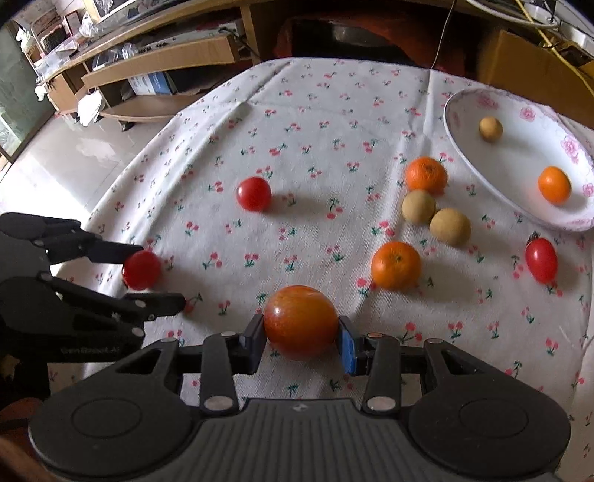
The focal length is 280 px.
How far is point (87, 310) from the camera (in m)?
0.11
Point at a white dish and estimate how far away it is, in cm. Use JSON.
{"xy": [516, 158], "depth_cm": 18.9}
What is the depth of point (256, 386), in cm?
16.0
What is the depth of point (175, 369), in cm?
7.4
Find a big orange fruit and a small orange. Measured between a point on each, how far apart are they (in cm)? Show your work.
Big orange fruit: at (300, 317), depth ≈ 12.2 cm
Small orange: at (397, 261), depth ≈ 15.5 cm
Offset across the image ≈ 6.1 cm
Depth offset = 15.5 - 12.2 = 3.3 cm
Distance = sqrt(offset across the image^2 + depth offset^2) = sqrt(6.1^2 + 3.3^2) = 6.9 cm
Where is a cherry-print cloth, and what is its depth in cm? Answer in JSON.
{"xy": [333, 132], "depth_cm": 24.5}
